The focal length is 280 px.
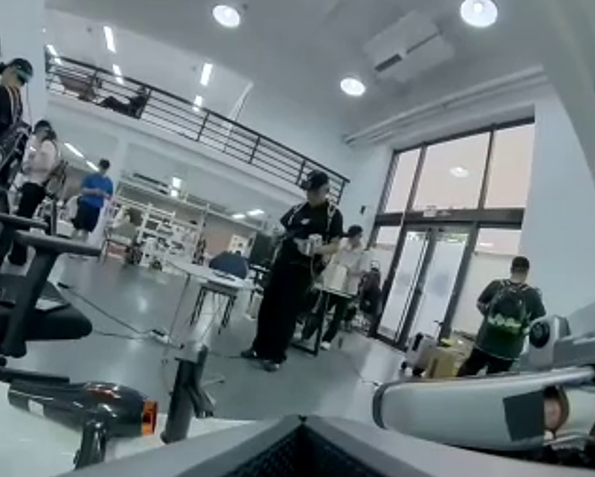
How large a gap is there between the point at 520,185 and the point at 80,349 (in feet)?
17.582

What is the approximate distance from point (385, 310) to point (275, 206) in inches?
121.41

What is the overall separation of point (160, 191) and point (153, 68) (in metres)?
2.570

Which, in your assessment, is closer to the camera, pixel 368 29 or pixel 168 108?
pixel 368 29

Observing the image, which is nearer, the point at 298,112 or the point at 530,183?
the point at 530,183

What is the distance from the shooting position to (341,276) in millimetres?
2878

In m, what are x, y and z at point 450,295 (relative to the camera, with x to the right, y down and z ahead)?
(2.455, 0.850, 4.138)

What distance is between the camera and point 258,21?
455.3cm

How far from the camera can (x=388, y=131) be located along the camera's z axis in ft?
19.015

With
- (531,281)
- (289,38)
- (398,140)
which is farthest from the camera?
(398,140)

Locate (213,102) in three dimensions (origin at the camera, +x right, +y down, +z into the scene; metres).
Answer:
(-1.741, -2.890, 5.723)

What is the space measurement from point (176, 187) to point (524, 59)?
6342mm

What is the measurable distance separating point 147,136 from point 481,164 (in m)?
5.960

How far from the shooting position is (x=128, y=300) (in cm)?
263.7

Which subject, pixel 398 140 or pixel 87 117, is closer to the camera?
pixel 87 117

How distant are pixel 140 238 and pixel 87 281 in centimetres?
234.9

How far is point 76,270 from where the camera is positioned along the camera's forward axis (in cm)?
299.1

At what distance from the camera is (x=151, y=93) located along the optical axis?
5141 mm

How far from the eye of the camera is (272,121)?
6022mm

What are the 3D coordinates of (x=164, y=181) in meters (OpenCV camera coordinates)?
(-2.605, -1.165, 5.361)

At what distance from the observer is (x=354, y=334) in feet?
14.983

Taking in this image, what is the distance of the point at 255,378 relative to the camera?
1.847 m

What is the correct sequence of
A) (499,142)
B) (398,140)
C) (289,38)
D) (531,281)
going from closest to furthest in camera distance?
1. (531,281)
2. (499,142)
3. (289,38)
4. (398,140)
